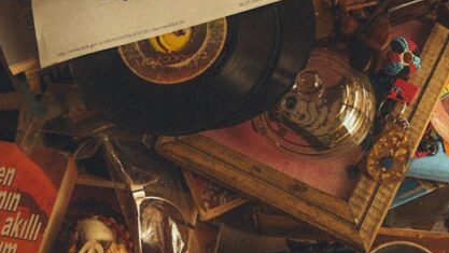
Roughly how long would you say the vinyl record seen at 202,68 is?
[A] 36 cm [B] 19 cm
[B]
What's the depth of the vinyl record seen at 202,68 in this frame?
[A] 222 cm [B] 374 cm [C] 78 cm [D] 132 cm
[C]
